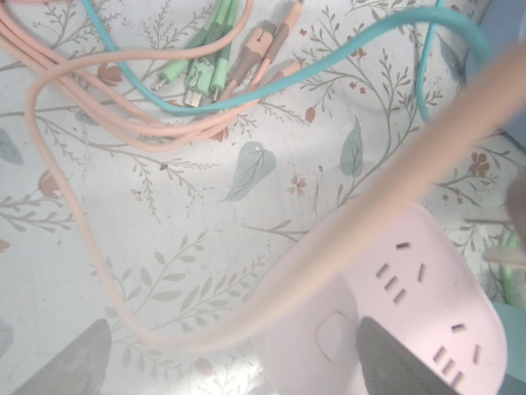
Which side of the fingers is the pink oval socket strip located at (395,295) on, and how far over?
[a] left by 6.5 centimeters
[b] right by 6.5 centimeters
b
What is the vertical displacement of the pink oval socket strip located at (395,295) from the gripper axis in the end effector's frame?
Up by 0.9 centimeters.
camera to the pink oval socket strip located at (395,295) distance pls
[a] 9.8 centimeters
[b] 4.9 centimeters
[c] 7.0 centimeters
a
